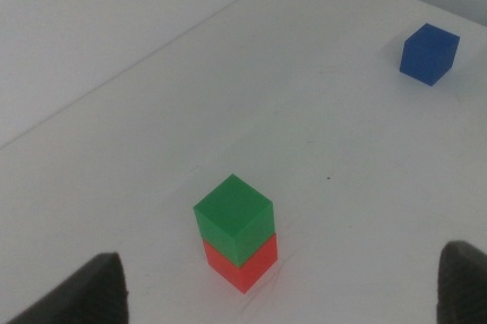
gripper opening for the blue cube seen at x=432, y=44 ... 7.0 cm
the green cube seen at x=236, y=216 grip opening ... 6.9 cm
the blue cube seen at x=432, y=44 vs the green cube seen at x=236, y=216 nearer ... the green cube
